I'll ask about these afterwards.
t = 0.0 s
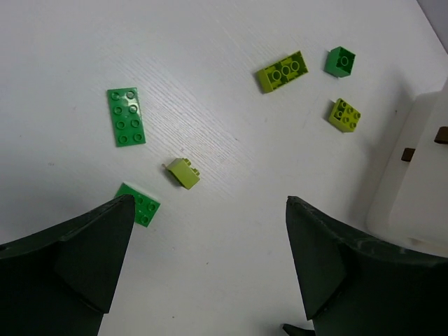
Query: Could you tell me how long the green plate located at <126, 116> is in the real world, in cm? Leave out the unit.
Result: 6.4
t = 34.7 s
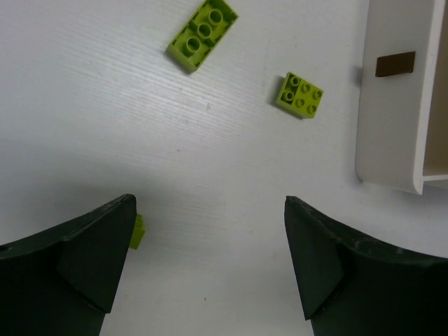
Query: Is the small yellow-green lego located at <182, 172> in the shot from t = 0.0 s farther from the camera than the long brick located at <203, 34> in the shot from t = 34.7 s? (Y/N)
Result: Y
